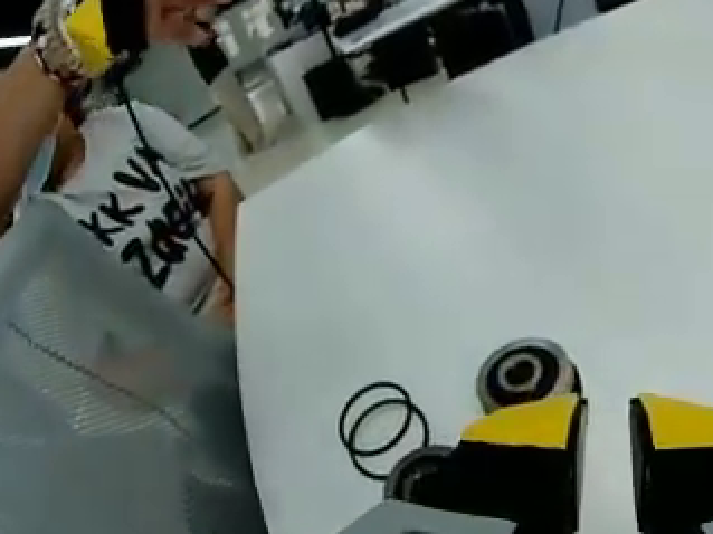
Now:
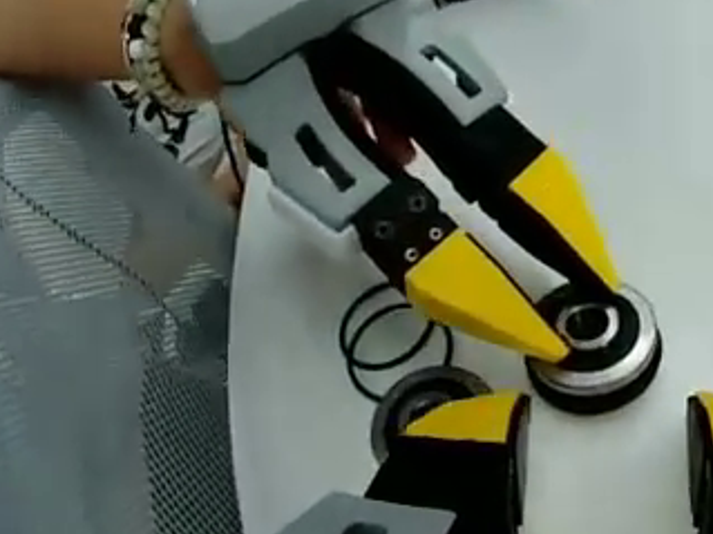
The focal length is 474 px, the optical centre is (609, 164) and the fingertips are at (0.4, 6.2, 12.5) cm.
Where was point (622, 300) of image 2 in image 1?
[544, 351]
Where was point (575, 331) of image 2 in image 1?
[512, 379]
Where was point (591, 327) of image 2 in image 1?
[525, 375]
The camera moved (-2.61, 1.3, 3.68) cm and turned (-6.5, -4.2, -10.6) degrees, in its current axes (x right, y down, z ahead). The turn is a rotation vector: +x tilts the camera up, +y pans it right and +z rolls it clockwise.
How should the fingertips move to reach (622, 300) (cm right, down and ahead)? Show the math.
Same point in image 1: (544, 351)
Lens distortion: too large to triangulate
Depth by eye ≈ 14.2 cm
Right of the camera = (x − centre x) × depth ÷ focal length = (622 − 609) × 14.2 ÷ 474 = 0.4 cm
Down from the camera = (y − centre y) × depth ÷ focal length = (300 − 164) × 14.2 ÷ 474 = 4.1 cm
Offset = (right, down, depth) − fingertips = (0.4, 4.1, 14.2) − (0.4, 6.2, 12.5) = (0.0, -2.1, 1.7) cm
If I closed now, would that point be between the fingertips? no
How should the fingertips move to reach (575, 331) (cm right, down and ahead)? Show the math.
Same point in image 1: (512, 379)
Lens distortion: too large to triangulate
Depth by eye ≈ 13.5 cm
Right of the camera ≈ -1.0 cm
Down from the camera ≈ 5.0 cm
Offset = (right, down, depth) − fingertips = (-1.0, 5.0, 13.5) − (0.4, 6.2, 12.5) = (-1.4, -1.2, 1.0) cm
If I closed now, would that point be between the fingertips? maybe
